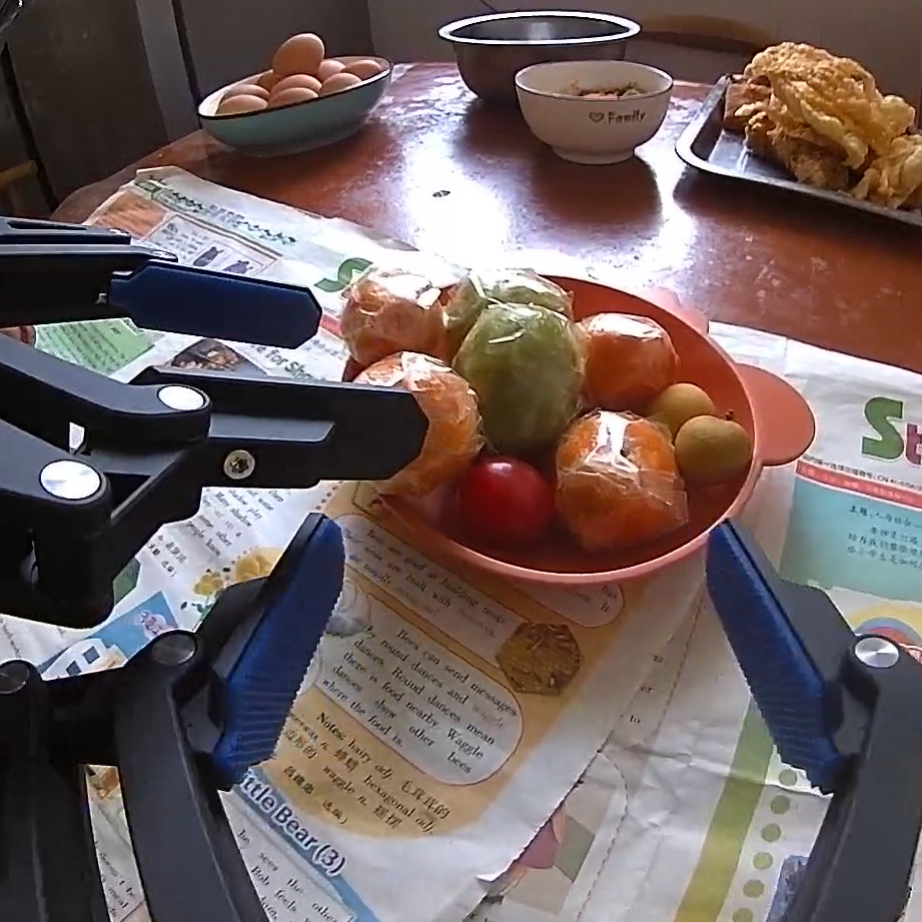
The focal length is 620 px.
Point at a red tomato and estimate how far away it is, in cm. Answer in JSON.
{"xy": [507, 497], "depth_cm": 17.8}
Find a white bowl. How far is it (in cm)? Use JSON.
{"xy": [590, 108], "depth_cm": 37.3}
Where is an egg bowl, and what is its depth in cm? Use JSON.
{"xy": [294, 98], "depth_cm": 45.0}
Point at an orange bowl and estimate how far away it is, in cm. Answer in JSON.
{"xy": [733, 453], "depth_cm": 18.0}
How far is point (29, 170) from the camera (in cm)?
84.1
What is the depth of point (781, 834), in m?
0.12
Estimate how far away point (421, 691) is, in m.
0.16
